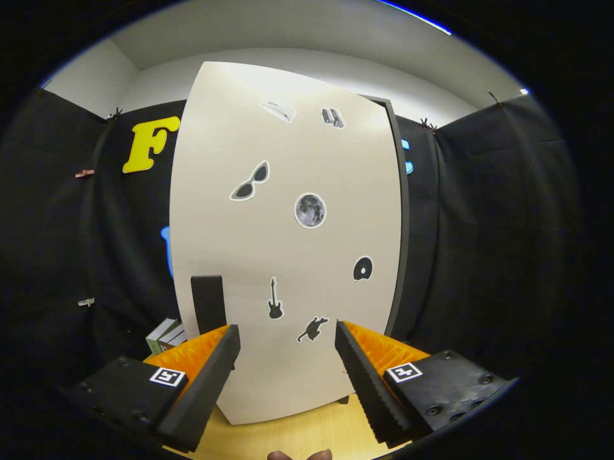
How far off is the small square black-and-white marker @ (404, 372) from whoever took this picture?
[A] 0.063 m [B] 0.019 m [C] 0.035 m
[A]
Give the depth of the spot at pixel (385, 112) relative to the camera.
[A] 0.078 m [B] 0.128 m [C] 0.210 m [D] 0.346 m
[D]
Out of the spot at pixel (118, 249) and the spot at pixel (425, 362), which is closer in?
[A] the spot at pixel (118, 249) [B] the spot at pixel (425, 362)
[B]
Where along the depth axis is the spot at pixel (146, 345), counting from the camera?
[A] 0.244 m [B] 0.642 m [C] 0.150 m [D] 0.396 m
[B]
